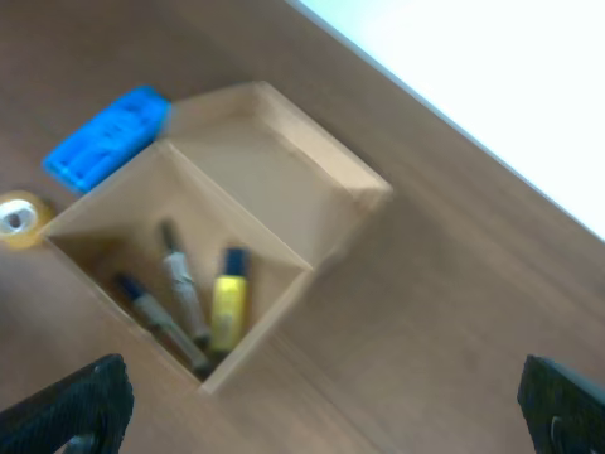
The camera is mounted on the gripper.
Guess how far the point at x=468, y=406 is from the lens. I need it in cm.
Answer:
43.7 cm
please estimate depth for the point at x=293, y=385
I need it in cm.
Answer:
42.6 cm
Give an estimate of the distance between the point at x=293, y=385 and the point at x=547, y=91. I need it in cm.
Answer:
44.2 cm
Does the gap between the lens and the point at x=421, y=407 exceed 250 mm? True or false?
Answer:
true
